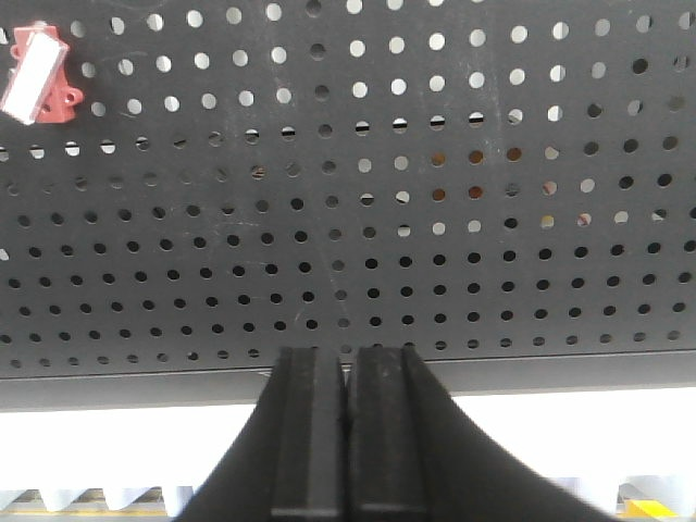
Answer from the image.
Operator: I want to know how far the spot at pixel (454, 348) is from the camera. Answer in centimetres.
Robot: Estimated at 27.3 cm.
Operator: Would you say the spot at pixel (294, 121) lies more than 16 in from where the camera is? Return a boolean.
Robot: False
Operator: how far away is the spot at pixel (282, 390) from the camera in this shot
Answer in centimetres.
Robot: 9.2 cm, roughly.
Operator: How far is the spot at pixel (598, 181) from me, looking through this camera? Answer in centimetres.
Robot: Approximately 23.7 cm.
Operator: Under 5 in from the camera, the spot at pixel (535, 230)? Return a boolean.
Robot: False
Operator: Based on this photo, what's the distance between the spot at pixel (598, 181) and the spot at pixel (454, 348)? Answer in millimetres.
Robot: About 104 mm, straight-line.
